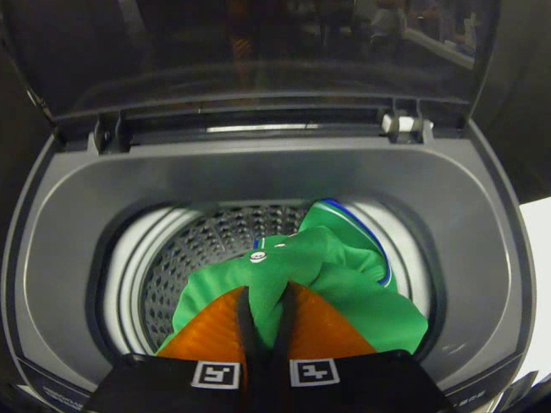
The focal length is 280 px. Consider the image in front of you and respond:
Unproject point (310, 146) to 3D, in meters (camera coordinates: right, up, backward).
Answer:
(0.025, 0.048, -0.190)

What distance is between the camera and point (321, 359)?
8.3cm

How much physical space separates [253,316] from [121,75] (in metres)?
0.202

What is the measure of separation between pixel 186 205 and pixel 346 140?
0.155 metres

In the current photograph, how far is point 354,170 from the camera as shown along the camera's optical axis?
0.691ft

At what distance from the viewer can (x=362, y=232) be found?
0.234 meters

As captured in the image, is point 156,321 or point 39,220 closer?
point 39,220

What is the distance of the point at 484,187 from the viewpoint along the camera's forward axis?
0.543 ft

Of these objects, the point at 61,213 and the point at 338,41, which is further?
the point at 61,213

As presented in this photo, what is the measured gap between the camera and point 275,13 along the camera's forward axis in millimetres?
132

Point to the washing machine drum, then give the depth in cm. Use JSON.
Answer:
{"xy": [210, 244], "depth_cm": 26.3}

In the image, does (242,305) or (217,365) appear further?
(242,305)

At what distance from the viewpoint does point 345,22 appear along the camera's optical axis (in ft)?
0.448

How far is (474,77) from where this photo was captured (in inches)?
6.28

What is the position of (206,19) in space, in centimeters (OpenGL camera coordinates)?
(-4.3, 13.4, -13.3)

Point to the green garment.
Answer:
[327,278]

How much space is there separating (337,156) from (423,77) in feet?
0.333

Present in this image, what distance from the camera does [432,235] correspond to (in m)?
0.222

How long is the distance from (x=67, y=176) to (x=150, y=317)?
166mm
